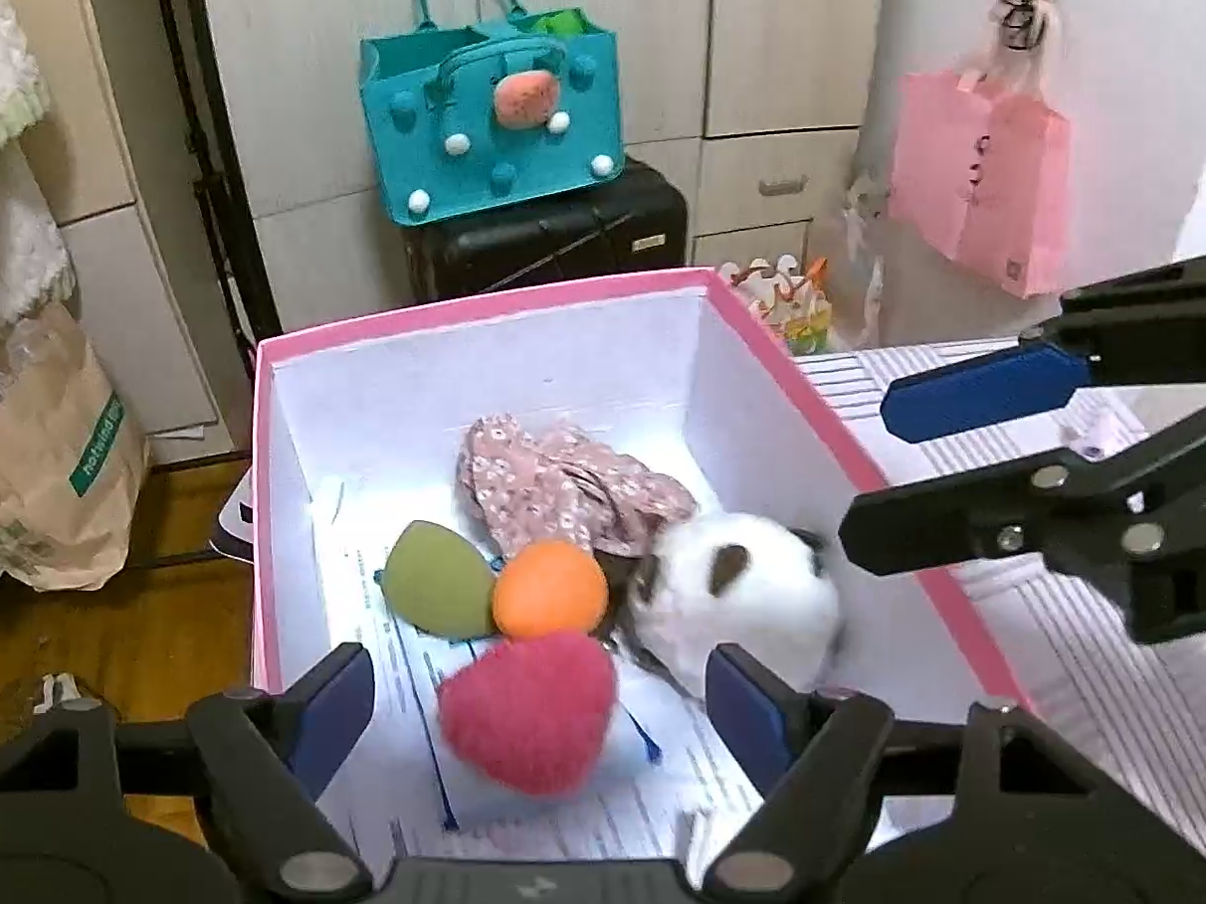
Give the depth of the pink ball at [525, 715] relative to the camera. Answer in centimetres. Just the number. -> 22.9
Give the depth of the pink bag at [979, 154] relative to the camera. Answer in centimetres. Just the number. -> 80.3
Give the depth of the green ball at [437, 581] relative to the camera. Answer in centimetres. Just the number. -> 27.2
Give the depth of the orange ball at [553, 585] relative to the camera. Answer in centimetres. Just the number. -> 25.3
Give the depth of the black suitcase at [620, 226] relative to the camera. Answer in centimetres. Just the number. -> 85.4
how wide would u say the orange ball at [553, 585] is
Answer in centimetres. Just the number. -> 4.1
